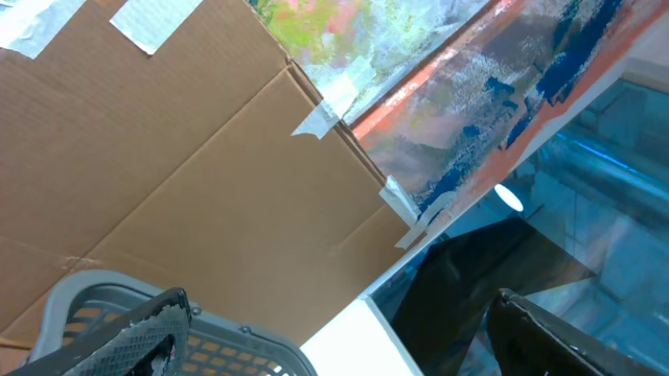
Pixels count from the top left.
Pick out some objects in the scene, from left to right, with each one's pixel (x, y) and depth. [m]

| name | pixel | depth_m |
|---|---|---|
| gray plastic basket | [81, 303] | 0.350 |
| brown cardboard box | [182, 164] | 0.471 |
| colorful abstract painting | [324, 37] | 0.467 |
| colorful abstract painting | [455, 130] | 0.700 |

